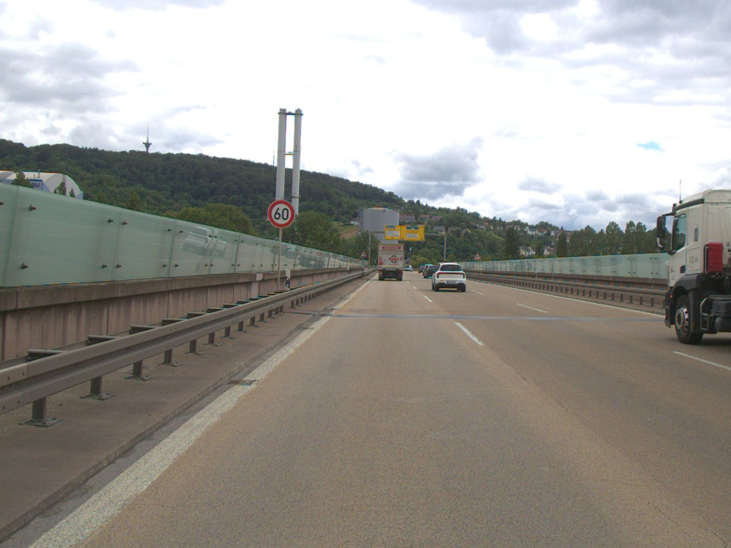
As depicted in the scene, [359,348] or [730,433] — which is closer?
[730,433]

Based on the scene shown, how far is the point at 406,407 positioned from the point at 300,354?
5.13 metres

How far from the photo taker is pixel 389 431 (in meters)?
7.32

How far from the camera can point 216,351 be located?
1274cm

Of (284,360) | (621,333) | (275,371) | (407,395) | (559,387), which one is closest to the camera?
(407,395)

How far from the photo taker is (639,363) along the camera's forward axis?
12.5m

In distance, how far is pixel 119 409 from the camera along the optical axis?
7702 mm

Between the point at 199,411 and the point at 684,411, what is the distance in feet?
17.0

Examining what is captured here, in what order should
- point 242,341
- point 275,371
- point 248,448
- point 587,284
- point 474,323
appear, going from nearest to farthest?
point 248,448
point 275,371
point 242,341
point 474,323
point 587,284

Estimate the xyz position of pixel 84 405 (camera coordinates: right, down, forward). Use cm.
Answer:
(-276, 123, 785)

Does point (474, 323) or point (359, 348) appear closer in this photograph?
point (359, 348)

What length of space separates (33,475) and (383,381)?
569cm

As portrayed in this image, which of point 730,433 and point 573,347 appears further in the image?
point 573,347

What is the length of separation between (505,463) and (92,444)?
329 cm

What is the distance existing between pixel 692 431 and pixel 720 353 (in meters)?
7.63

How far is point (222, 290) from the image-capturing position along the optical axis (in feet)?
61.1

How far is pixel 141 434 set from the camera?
6.90m

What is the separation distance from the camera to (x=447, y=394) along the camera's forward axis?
9.41m

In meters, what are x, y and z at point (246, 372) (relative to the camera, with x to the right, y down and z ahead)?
(-1.69, 1.34, 11.31)

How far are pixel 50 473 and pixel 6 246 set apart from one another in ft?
10.9

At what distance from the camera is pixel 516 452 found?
21.2 ft

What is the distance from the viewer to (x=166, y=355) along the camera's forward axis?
35.7ft

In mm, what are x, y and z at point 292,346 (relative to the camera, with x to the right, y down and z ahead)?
(-1369, 1294, 14792)
